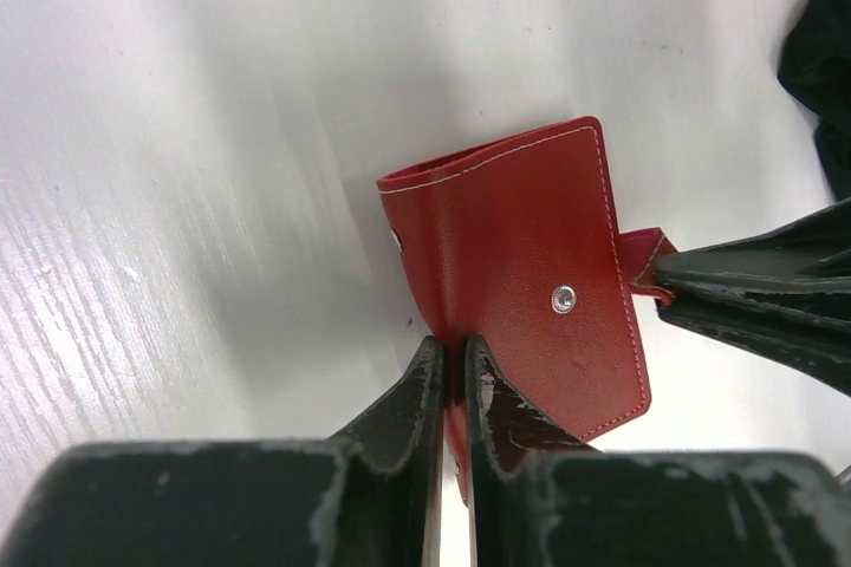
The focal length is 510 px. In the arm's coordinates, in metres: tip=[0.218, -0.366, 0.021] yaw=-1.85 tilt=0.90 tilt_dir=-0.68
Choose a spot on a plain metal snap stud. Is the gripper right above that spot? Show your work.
Plain metal snap stud: at (563, 298)
Going straight down, the gripper lands at: (437, 340)
Offset right in the picture ≈ 0.034 m
Offset up in the picture ≈ 0.014 m
Picture right, in the arm's axes = (cos(yaw), sin(yaw)) = (cos(-1.85), sin(-1.85)) = (-0.276, -0.961)
Picture up, in the arm's axes = (-sin(yaw), cos(yaw)) = (0.961, -0.276)
Move = offset right × picture right + offset up × picture up = 0.034 × (-0.276, -0.961) + 0.014 × (0.961, -0.276) = (0.004, -0.037) m
Goal = tip + move = (0.218, -0.366) + (0.004, -0.037) = (0.222, -0.403) m
Distance to move = √(0.004² + (-0.037)²) = 0.037 m
Lined up (within 0.02 m)? 0.037 ≥ 0.02, so no
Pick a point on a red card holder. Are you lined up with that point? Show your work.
Red card holder: at (525, 271)
Going straight down, the gripper lands at: (437, 340)
Offset right in the picture ≈ 0.018 m
Offset up in the picture ≈ 0.023 m
Picture right, in the arm's axes = (cos(yaw), sin(yaw)) = (cos(-1.85), sin(-1.85)) = (-0.276, -0.961)
Picture up, in the arm's axes = (-sin(yaw), cos(yaw)) = (0.961, -0.276)
Move = offset right × picture right + offset up × picture up = 0.018 × (-0.276, -0.961) + 0.023 × (0.961, -0.276) = (0.017, -0.024) m
Goal = tip + move = (0.218, -0.366) + (0.017, -0.024) = (0.235, -0.390) m
Distance to move = √(0.017² + (-0.024)²) = 0.029 m
Lined up (within 0.02 m)? 0.029 ≥ 0.02, so no
